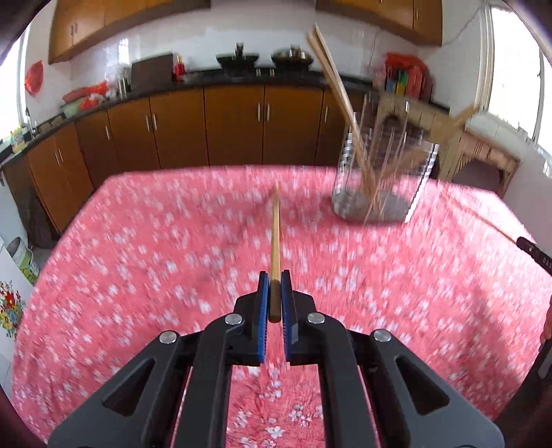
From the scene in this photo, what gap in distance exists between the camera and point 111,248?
220mm

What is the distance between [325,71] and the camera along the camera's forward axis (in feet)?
0.645

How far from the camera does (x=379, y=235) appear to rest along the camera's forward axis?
0.888ft

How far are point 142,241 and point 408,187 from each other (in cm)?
37.5

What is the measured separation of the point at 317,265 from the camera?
228 mm

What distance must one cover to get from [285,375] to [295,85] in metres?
1.373

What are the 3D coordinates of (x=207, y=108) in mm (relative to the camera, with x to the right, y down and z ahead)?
(-426, -725, 1138)

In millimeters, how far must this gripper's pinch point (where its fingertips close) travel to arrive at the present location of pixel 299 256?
109

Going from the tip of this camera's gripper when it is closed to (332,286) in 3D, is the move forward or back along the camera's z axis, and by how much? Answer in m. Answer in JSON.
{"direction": "forward", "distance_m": 0.077}

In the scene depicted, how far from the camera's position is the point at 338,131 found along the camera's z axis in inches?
52.37

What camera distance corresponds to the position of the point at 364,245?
0.255 m

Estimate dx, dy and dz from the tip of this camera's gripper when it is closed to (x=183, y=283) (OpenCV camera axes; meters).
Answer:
(-0.095, 0.026, 0.067)

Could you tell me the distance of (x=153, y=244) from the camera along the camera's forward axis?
0.765 feet

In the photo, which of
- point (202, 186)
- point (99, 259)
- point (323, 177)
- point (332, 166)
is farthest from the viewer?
point (332, 166)

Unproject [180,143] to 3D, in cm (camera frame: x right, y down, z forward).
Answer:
(-64.0, -54.9, 126.6)

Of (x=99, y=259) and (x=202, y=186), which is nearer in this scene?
(x=99, y=259)

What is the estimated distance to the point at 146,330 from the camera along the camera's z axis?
15.2 centimetres

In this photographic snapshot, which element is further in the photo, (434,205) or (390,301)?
(434,205)

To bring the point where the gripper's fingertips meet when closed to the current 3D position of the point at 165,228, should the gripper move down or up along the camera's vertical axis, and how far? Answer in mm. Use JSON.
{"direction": "up", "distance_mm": 29}

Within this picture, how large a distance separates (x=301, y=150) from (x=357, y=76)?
39.97 inches

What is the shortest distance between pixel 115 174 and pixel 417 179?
6.095ft

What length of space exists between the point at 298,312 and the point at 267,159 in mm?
1435

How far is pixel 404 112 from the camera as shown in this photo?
0.890 meters

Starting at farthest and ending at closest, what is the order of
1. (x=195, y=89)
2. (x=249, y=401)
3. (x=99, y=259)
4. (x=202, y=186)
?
(x=195, y=89) → (x=202, y=186) → (x=99, y=259) → (x=249, y=401)

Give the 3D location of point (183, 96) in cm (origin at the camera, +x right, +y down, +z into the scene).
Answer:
(-57.0, -79.2, 105.9)

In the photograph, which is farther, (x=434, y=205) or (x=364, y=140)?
(x=434, y=205)

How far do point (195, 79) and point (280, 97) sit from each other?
0.650m
